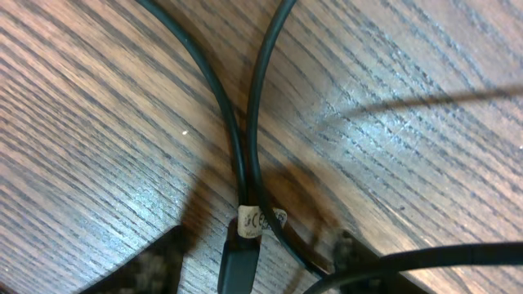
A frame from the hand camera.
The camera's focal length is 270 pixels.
What planar nudge makes the fingers point straight at the small white label? Round it.
You'd go 0 centimeters to the left and 1 centimeter up.
